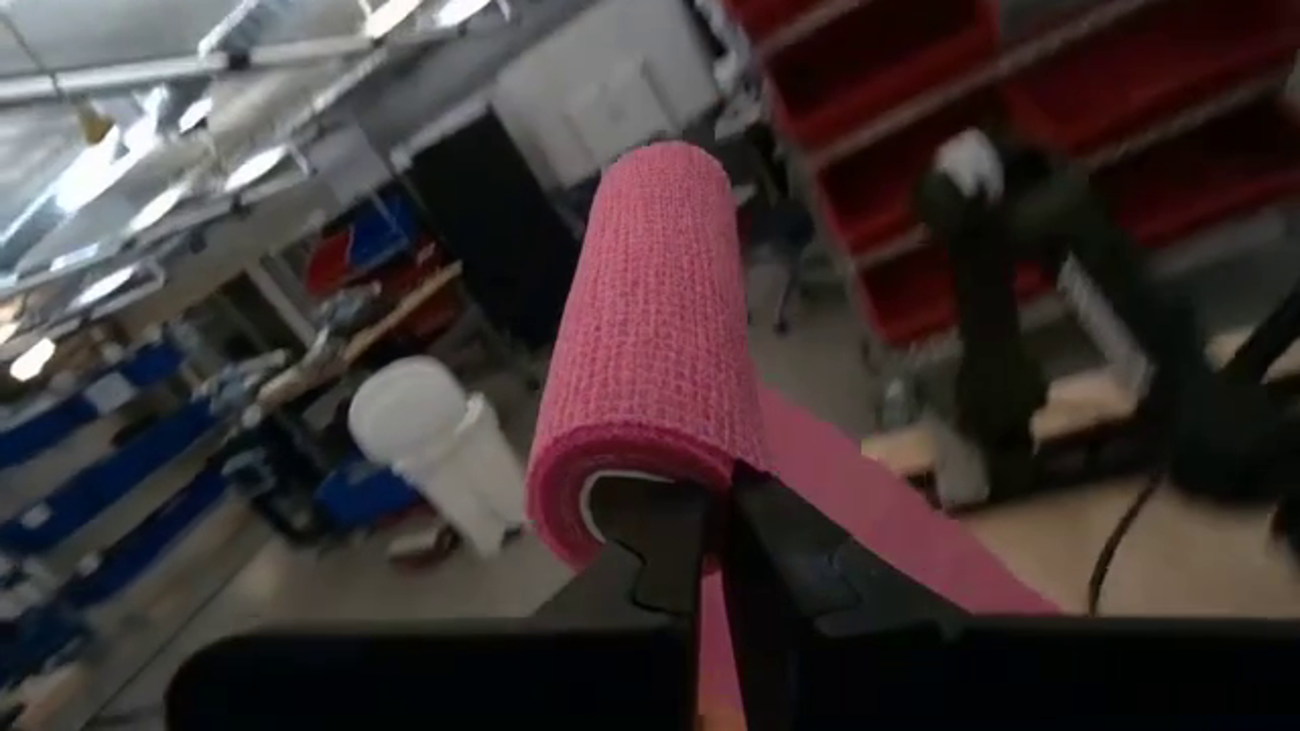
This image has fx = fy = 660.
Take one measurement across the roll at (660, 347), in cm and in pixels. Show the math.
Real size ≈ 3.5 cm
Edges: (552, 362), (747, 336)
Size in pixels = √((747 − 552)² + (362 − 336)²) = 197 px
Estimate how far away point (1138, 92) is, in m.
1.658
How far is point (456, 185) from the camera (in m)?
4.577
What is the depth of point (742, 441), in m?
0.097
